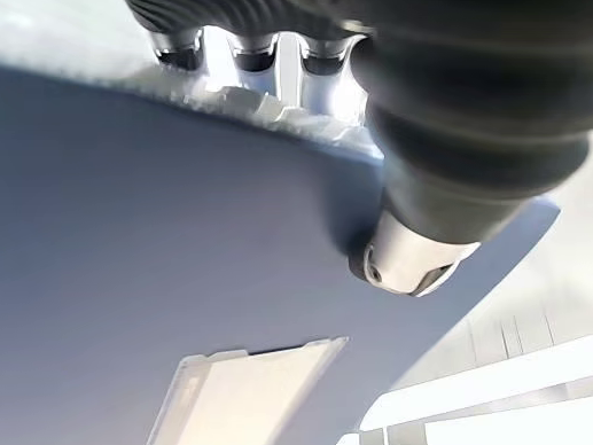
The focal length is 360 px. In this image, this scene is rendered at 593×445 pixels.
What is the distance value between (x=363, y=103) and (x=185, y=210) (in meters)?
0.060

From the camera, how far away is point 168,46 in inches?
4.08

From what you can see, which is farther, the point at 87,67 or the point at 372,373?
the point at 372,373

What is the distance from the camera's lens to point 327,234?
0.398 ft

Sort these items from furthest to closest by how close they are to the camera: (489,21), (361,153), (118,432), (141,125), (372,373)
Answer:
(372,373) > (118,432) > (361,153) > (141,125) > (489,21)

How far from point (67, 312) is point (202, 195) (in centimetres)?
5.0

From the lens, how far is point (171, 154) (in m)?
0.083

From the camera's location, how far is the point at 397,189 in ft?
0.308

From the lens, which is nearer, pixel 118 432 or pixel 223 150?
pixel 223 150

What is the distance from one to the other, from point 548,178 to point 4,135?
0.112m

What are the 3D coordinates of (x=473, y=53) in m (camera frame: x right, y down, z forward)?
(0.027, -0.026, 0.057)

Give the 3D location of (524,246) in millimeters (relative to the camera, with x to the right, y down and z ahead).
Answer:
(105, 11, 170)

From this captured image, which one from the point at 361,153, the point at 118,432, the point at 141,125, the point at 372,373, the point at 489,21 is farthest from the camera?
the point at 372,373

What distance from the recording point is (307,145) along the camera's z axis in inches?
3.83

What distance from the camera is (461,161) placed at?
79 millimetres

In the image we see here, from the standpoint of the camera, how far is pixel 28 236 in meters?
0.085

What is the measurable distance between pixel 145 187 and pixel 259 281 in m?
0.052

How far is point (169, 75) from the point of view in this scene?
0.266 feet

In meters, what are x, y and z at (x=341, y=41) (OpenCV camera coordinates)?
(0.014, -0.058, 0.117)

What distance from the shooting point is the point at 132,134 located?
0.078m

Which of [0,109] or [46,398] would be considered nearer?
[0,109]

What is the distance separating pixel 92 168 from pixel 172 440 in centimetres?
13.5
